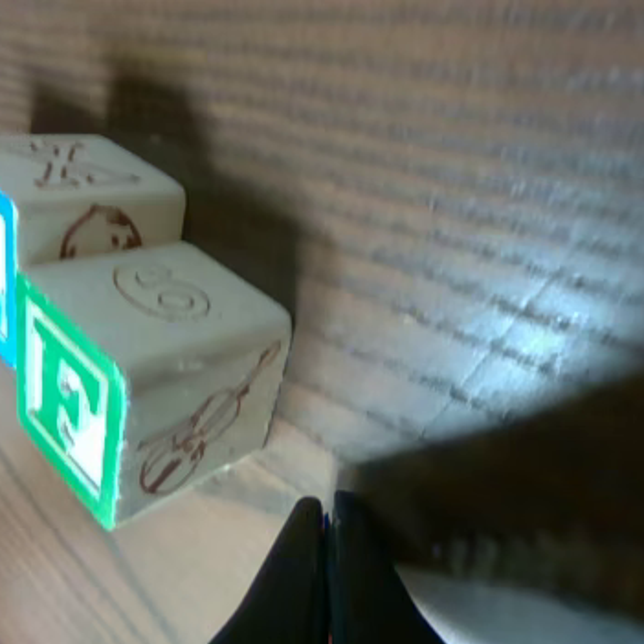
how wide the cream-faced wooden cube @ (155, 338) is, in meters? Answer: 0.044 meters.
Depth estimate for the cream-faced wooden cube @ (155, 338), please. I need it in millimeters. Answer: 79 millimeters.
